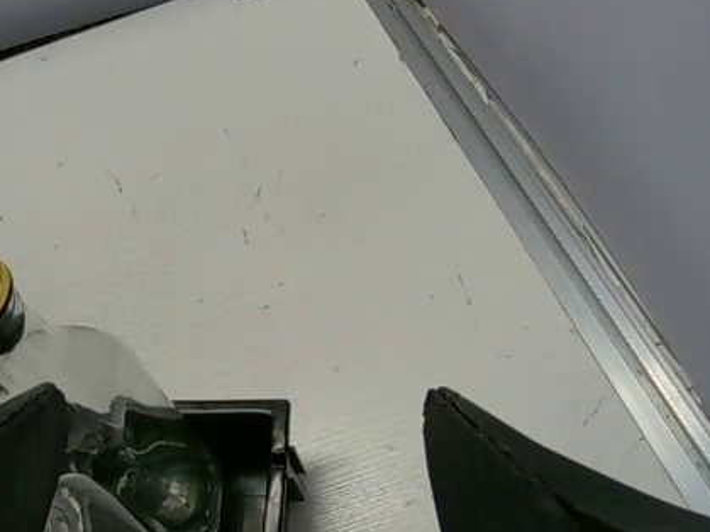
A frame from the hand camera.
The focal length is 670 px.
Estimate the distance from the fingertips to the black tray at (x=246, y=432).
About 9.6 inches
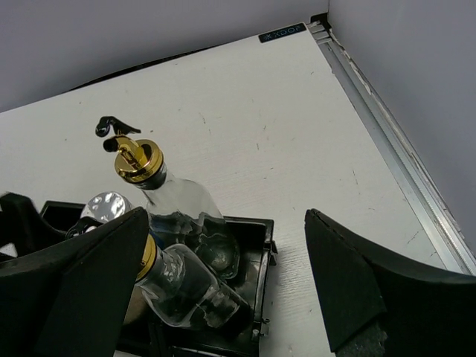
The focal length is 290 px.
Estimate the distance from the fingertips to the black tray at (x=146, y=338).
About 11.8 inches
